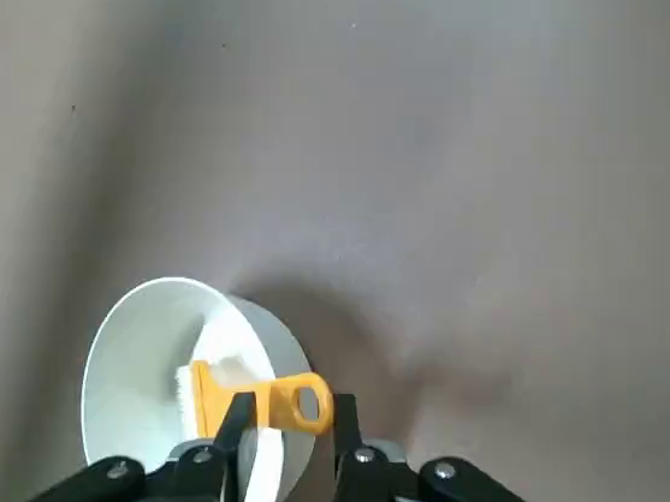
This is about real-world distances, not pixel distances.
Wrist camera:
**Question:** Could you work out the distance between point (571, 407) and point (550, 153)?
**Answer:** 3.6 in

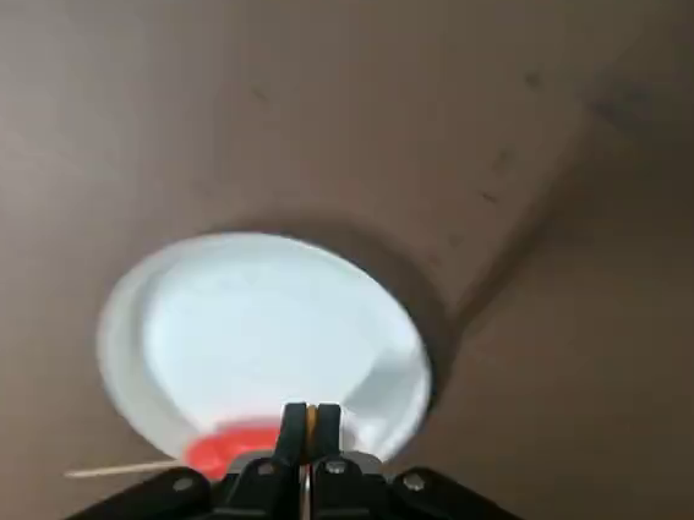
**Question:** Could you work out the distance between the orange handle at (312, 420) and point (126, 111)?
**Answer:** 6.8 in

